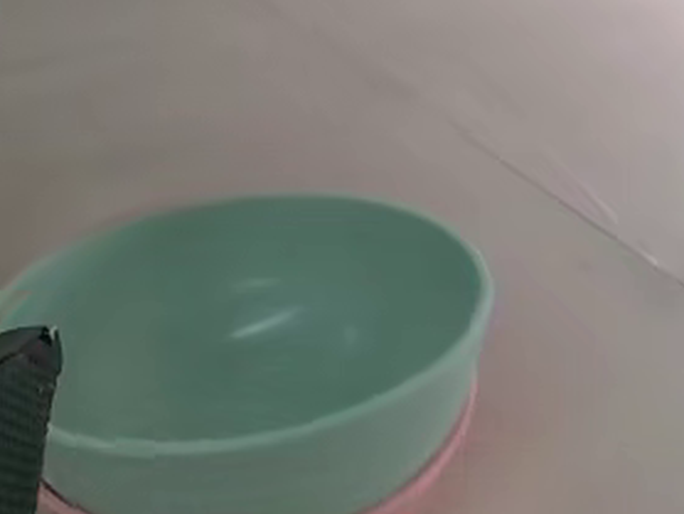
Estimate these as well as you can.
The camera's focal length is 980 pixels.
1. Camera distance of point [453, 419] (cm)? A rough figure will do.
Depth: 26 cm.
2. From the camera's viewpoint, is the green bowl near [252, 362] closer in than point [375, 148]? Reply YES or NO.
YES
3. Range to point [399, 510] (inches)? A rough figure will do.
That's 10 in.
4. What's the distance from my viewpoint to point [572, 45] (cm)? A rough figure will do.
Roughly 50 cm.
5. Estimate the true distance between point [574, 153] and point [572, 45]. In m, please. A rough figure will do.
The distance is about 0.10 m.
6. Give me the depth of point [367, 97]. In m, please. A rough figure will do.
About 0.45 m.
